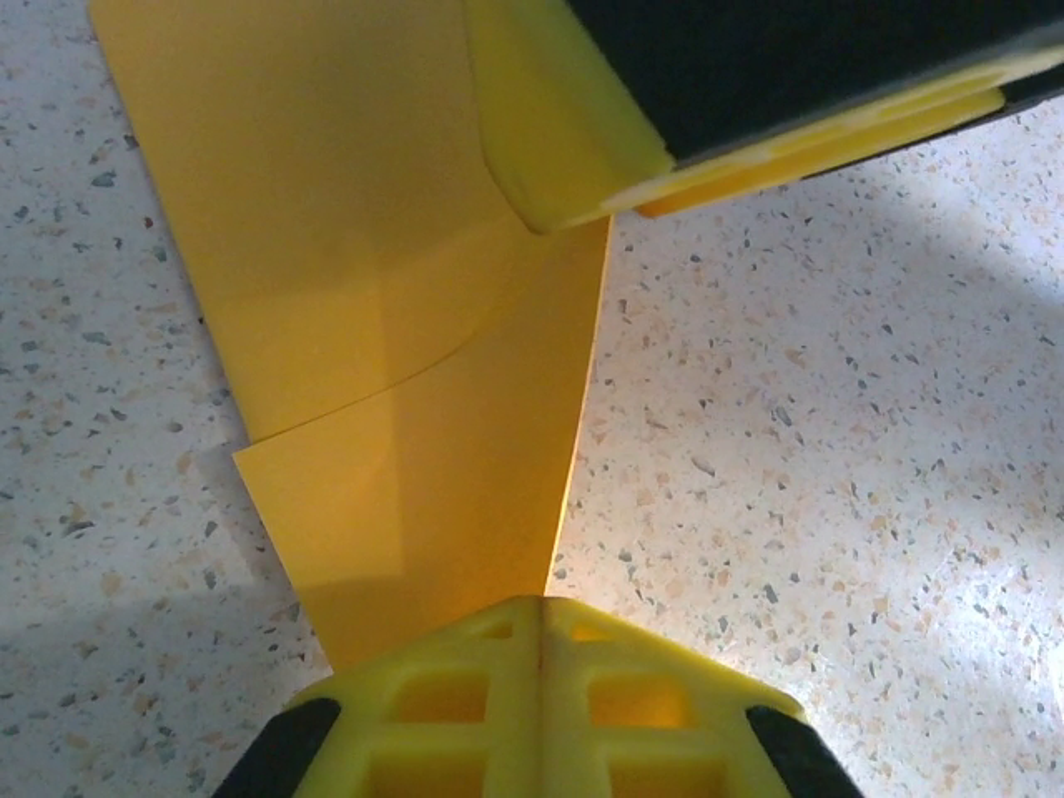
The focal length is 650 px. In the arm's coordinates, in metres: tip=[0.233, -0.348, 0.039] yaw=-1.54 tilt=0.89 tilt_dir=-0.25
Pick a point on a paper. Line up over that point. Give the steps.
Paper: at (418, 333)
Spot straight below the gripper: (492, 638)
Error right in the picture ~ -0.019 m
Error up in the picture ~ 0.056 m
Picture right, in the arm's axes = (cos(yaw), sin(yaw)) = (cos(-1.54), sin(-1.54)) = (0.031, -1.000)
Picture up, in the arm's axes = (-sin(yaw), cos(yaw)) = (1.000, 0.031)
Move = error right * picture right + error up * picture up = -0.019 * (0.031, -1.000) + 0.056 * (1.000, 0.031) = (0.055, 0.021) m
Target = tip + move = (0.233, -0.348) + (0.055, 0.021) = (0.288, -0.327) m
Length of the move = sqrt(0.055**2 + 0.021**2) = 0.059 m
Lined up already (within 0.02 m)? 0.059 >= 0.02, so no
